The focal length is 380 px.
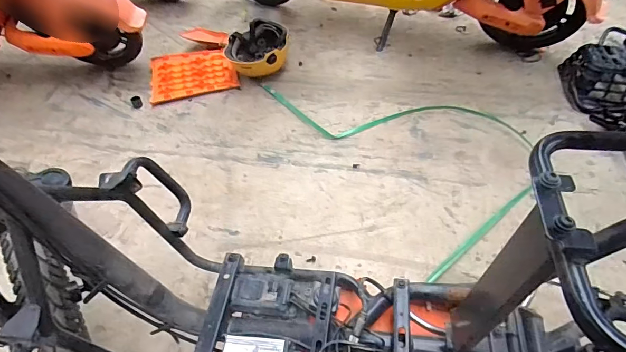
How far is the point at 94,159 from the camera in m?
1.251

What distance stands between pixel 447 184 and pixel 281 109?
24.33 inches

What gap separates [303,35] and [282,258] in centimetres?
123.8

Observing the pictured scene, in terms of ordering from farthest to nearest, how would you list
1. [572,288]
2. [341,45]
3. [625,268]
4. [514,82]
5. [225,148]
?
[341,45], [514,82], [225,148], [625,268], [572,288]

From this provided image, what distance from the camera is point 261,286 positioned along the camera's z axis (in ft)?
2.158

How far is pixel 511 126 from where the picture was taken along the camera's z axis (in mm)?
1275

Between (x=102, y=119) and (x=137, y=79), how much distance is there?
10.08 inches

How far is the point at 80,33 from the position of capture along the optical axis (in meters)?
1.398

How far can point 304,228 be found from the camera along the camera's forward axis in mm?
1048

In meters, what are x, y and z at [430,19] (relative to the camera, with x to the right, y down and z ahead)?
(0.522, -0.696, 1.709)

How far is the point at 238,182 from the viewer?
3.808 feet

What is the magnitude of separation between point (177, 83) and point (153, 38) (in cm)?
41.2

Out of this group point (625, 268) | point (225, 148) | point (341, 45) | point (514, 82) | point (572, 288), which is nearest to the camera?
point (572, 288)

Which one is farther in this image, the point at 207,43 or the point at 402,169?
the point at 207,43

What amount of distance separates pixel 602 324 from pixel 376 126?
1084 millimetres

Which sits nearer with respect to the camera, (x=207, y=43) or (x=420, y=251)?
(x=420, y=251)

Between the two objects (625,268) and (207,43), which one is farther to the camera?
(207,43)

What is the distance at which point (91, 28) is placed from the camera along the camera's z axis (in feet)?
4.599

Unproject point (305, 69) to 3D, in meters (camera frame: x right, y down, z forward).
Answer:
(-0.028, -0.420, 1.519)

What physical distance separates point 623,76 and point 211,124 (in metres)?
1.423

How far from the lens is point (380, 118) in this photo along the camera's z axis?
4.366ft

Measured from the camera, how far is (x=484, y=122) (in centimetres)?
129.2

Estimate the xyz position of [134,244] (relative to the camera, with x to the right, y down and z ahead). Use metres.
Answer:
(-0.474, 0.183, 1.024)
